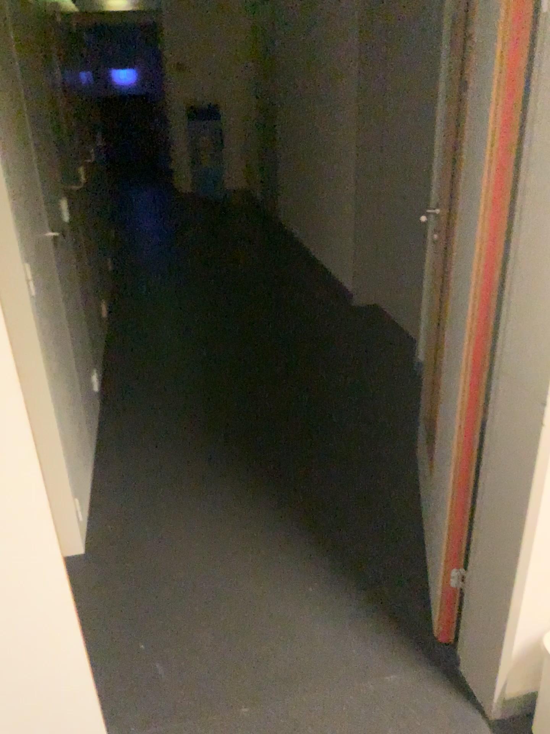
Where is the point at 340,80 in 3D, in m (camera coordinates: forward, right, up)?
(3.91, 0.43, 1.77)

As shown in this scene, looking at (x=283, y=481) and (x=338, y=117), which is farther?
(x=338, y=117)

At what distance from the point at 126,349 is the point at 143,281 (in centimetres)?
124

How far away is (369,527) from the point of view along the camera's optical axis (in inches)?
84.5

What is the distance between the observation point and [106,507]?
2.28 meters

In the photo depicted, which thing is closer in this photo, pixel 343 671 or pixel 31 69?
pixel 343 671

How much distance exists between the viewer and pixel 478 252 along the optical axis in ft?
4.25

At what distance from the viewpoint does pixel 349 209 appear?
4152 mm

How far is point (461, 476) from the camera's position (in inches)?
58.0

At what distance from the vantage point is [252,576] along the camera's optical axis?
1.95 metres

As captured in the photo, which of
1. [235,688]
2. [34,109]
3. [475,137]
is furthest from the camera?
[34,109]

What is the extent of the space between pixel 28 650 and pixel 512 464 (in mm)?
1080

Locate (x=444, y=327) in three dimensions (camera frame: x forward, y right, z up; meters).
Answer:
(1.54, 0.43, 0.08)

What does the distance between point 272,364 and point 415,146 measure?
1374mm

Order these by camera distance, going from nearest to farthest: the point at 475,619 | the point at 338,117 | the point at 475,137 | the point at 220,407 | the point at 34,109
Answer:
1. the point at 475,137
2. the point at 475,619
3. the point at 34,109
4. the point at 220,407
5. the point at 338,117

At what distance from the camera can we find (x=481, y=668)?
4.88ft

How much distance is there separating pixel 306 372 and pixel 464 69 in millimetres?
2055

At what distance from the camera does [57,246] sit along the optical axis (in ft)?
7.77

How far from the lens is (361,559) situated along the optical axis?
6.57ft

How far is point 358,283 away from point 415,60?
152 cm

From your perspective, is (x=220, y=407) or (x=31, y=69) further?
(x=220, y=407)

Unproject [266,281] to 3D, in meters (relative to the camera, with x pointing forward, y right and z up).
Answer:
(4.66, -0.06, 0.59)

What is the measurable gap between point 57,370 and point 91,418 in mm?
666
